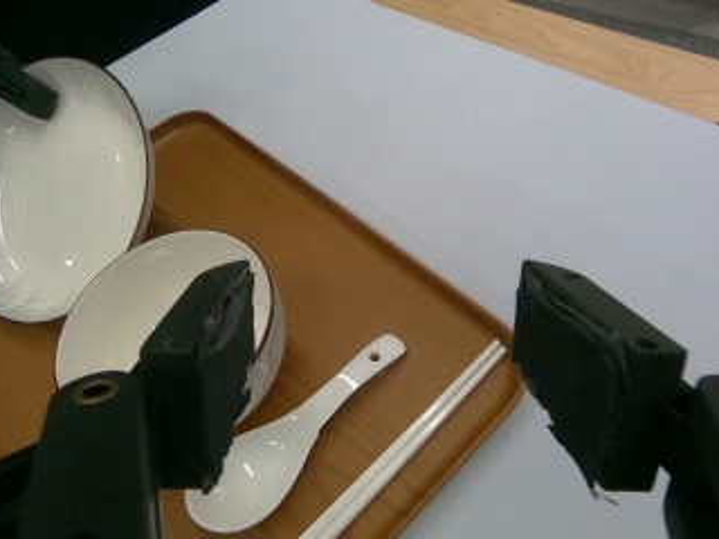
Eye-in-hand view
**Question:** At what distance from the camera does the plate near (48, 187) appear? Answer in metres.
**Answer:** about 0.344 metres

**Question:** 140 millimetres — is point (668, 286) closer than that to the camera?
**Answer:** no

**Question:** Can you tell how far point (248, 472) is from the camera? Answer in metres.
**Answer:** about 0.237 metres

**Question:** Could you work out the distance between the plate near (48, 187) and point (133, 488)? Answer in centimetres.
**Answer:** about 36.5 centimetres

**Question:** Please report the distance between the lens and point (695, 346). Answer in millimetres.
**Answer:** about 257 millimetres

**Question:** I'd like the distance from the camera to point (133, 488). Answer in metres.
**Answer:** about 0.051 metres

